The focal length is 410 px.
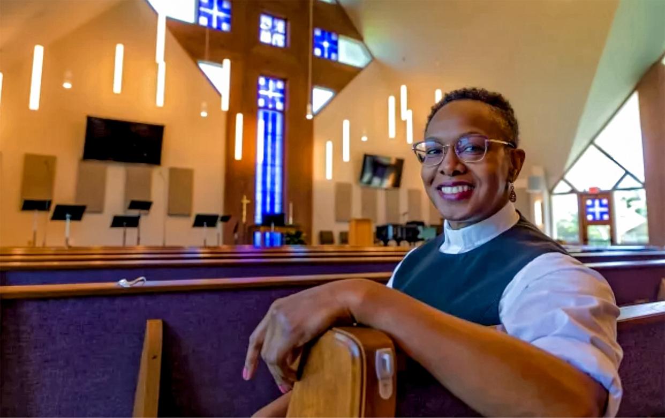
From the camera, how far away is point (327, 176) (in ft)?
24.2

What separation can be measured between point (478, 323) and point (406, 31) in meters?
8.80

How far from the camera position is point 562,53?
7031mm

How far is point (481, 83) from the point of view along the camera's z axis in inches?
321

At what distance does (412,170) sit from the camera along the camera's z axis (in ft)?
32.8

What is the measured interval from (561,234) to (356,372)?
11.3 metres

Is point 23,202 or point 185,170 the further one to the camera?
point 185,170

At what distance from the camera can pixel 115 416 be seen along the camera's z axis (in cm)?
116

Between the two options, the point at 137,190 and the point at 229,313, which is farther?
the point at 137,190

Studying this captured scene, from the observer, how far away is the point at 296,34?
29.5 feet

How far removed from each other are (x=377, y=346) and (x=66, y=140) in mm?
7529

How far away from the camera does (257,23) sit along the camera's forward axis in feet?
27.8

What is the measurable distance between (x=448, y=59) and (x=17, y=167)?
770cm

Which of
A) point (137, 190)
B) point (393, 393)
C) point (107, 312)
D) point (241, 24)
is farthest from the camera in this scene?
point (241, 24)

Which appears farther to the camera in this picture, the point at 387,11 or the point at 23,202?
the point at 387,11

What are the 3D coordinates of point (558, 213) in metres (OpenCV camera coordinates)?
(5.52, 0.11, 10.06)

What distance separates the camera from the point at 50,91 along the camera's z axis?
6410mm

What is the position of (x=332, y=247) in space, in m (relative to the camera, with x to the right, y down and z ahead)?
(0.00, 0.40, 4.34)

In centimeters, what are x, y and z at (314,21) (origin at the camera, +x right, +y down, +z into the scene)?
(-40, -419, 922)

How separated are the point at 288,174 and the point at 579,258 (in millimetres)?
6535

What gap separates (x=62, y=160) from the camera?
6457mm

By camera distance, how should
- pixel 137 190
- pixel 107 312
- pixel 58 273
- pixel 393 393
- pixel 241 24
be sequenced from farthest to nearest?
pixel 241 24, pixel 137 190, pixel 58 273, pixel 107 312, pixel 393 393

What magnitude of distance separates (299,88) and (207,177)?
9.30 feet
